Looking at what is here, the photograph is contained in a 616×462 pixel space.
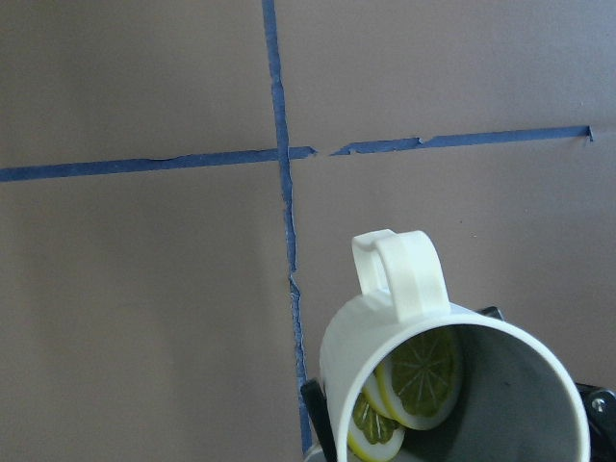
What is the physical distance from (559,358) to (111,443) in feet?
1.45

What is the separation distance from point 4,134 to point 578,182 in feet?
1.66

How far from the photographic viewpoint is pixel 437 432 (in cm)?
20.3

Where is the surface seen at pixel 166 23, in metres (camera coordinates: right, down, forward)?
(-0.110, -0.162, 0.346)

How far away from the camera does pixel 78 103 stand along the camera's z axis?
34.2 cm

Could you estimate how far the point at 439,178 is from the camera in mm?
410

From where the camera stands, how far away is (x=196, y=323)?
0.39m

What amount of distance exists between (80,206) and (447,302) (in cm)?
30.3

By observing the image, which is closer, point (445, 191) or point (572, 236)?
point (445, 191)

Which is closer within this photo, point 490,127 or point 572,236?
point 490,127

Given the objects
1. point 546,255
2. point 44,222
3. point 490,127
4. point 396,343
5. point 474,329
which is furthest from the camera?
point 546,255

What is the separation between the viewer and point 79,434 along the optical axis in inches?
14.95

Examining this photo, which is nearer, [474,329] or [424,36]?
[474,329]

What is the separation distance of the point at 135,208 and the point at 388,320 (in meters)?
0.27

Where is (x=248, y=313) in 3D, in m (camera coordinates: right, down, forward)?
(-0.052, 0.070, 0.393)

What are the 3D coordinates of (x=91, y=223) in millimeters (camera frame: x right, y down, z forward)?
(-173, -8, 357)

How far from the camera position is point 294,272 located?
1.298 ft

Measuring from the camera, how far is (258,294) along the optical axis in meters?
0.39

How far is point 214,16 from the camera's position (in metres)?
0.35

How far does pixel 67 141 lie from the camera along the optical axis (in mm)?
344

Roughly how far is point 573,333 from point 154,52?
0.48m

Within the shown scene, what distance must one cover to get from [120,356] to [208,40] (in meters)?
0.27

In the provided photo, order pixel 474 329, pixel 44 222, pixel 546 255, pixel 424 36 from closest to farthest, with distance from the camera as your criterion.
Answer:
pixel 474 329 → pixel 44 222 → pixel 424 36 → pixel 546 255
